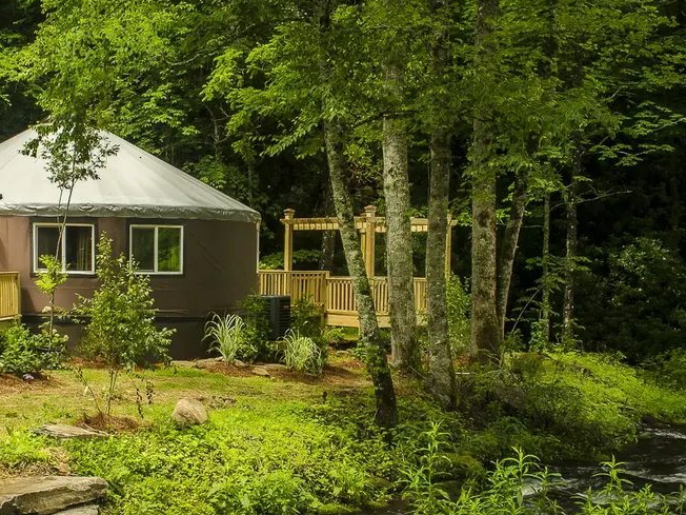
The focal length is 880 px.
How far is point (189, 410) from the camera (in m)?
8.180
